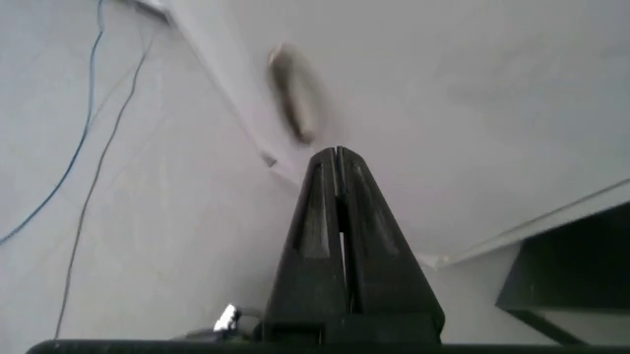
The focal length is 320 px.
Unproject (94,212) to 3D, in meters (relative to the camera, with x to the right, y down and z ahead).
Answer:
(-0.765, 0.139, 1.140)

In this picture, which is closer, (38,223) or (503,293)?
(503,293)

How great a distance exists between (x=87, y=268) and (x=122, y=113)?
57.3 cm

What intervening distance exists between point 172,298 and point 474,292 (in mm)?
876

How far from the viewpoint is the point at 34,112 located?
132.0 cm

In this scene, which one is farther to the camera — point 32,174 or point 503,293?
point 32,174

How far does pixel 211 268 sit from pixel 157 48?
917 millimetres

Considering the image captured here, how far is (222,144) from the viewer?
1.120 m

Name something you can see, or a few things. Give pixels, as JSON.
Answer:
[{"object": "open door", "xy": [472, 117]}]

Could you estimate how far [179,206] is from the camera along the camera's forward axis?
3.538 ft

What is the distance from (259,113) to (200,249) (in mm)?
583

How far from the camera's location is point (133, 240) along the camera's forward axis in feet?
3.545

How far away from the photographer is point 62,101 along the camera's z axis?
4.306 ft

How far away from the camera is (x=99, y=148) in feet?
3.972

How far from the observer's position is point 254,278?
96.5 cm

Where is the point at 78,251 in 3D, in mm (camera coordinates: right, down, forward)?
(-802, 267, 1109)

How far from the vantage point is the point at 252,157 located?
1084 mm
